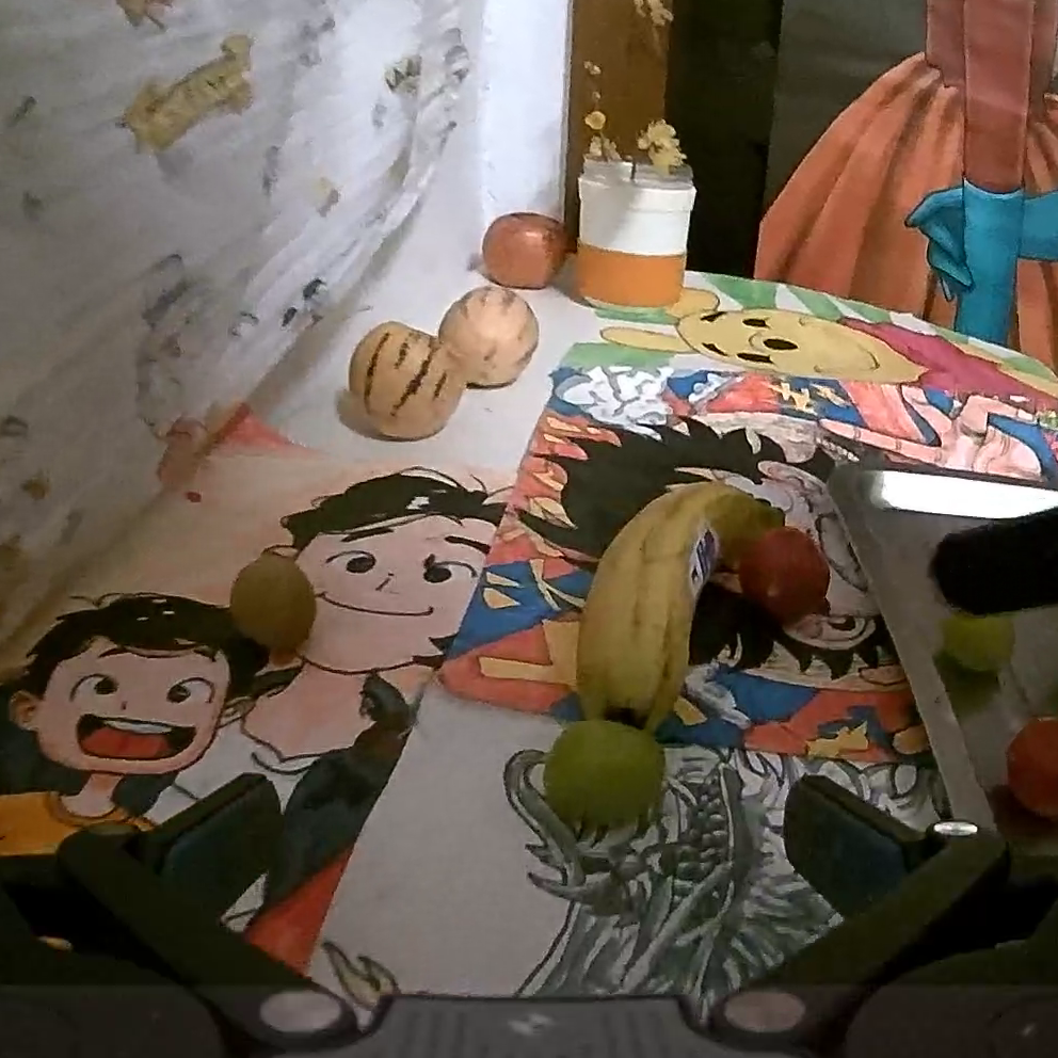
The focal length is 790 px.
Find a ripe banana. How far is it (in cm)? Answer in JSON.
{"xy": [634, 632], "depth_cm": 19.7}
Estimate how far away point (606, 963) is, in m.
0.15
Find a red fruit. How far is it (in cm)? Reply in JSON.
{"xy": [1055, 763], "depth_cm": 17.3}
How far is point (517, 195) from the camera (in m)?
0.60
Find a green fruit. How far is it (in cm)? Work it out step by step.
Pixel: (605, 772)
Endpoints: (545, 771), (663, 776)
Span in pixels = √((663 - 545)² + (776 - 771)²) = 118 px
True span ≈ 2.7 cm
Distance from the camera = focal length × true span / span in pixels = 790 × 2.7 / 118 = 18.1 cm
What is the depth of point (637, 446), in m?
0.36
